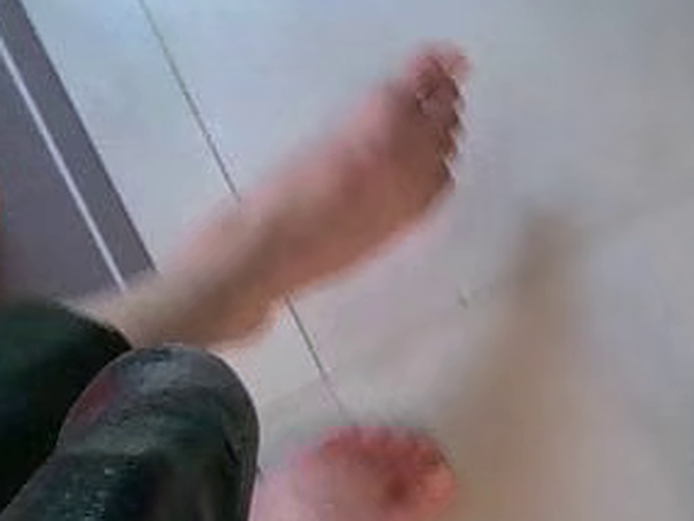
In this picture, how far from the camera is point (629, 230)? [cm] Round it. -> Around 63 cm
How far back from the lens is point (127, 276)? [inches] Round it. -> Around 29 in
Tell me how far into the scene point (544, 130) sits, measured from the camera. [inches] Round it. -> Around 26 in
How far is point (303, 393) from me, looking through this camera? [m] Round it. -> Around 0.69 m
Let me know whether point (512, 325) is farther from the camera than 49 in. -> No
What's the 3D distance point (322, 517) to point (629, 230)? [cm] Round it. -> Around 27 cm
